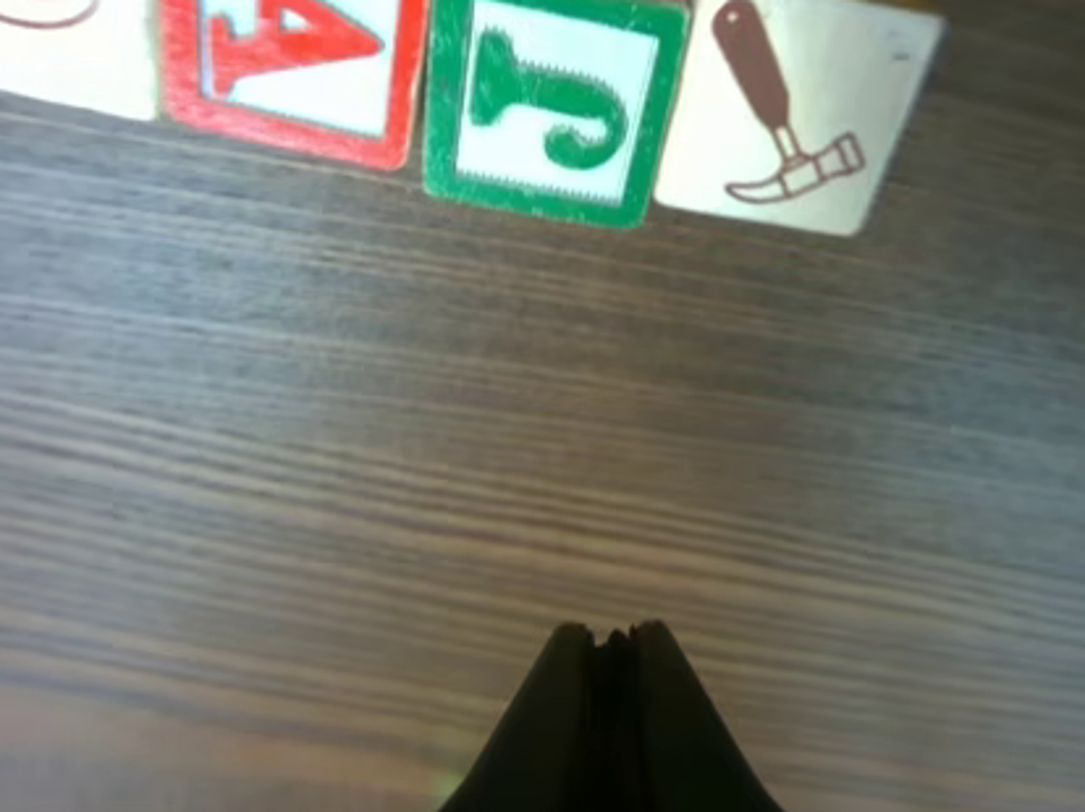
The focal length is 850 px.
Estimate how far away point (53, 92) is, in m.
0.101
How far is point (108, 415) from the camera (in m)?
0.173
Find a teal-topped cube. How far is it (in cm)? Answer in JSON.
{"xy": [559, 11], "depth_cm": 9.7}
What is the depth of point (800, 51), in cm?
10.0
